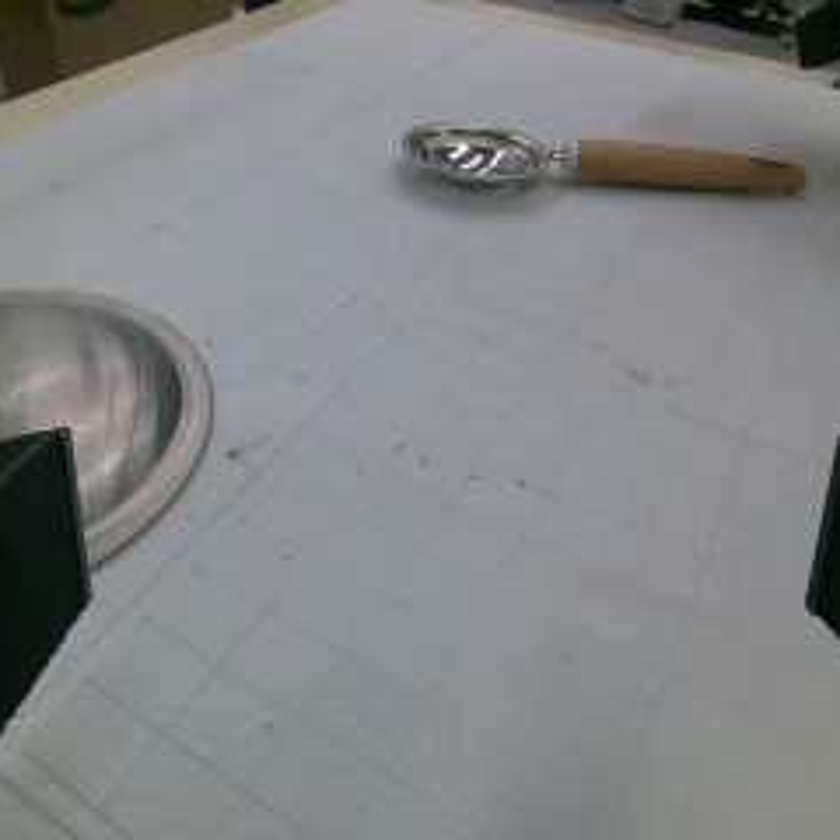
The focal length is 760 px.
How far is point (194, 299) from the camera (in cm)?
29.8
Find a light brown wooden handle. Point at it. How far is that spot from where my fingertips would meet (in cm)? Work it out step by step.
Where the fingertips would meet: pixel (436, 470), depth ≈ 11.4 cm
Light brown wooden handle: pixel (614, 162), depth ≈ 37.8 cm
Ahead = object depth - fingertip depth = 37.8 - 11.4 = 26.4 cm
Right of the fingertips ≈ 11.1 cm
Down from the fingertips ≈ -13.6 cm
Total distance = √(ahead² + right² + down²) = √(26.4² + 11.1² + (-13.6)²) = 31.7 cm
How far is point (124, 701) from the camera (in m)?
0.177
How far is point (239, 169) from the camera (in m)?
0.383
